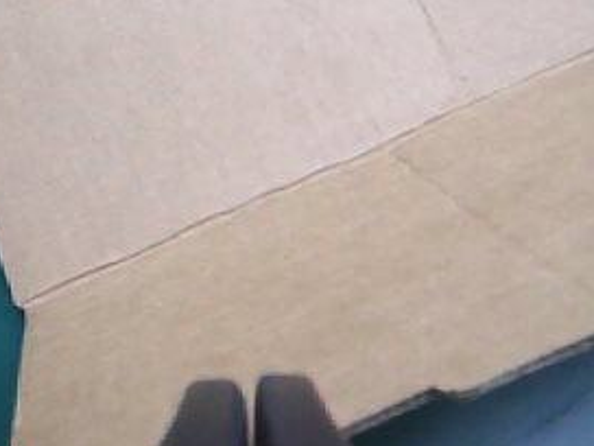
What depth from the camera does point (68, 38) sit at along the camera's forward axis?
0.235 m

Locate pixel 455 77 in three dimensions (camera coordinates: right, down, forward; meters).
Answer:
(0.033, -0.031, 0.228)

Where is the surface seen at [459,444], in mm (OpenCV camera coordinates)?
(31, 43, 213)

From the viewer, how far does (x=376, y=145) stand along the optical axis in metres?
0.224

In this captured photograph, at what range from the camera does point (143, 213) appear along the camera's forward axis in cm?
22.5

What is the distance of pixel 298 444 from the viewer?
0.327 feet

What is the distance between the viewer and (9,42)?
236 millimetres

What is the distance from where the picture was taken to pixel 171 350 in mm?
177

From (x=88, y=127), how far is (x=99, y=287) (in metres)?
0.036

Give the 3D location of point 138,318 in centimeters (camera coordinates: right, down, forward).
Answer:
(-2.9, 1.7, 19.5)

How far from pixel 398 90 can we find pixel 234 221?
45 millimetres

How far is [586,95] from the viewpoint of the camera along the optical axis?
206 millimetres

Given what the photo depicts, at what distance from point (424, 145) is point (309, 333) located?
0.218ft

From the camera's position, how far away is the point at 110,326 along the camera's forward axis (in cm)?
19.8

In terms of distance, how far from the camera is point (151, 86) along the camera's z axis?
0.231 meters

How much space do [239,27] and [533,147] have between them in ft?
0.242

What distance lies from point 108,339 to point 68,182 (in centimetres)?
4.8

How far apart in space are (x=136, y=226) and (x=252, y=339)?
2.49 inches
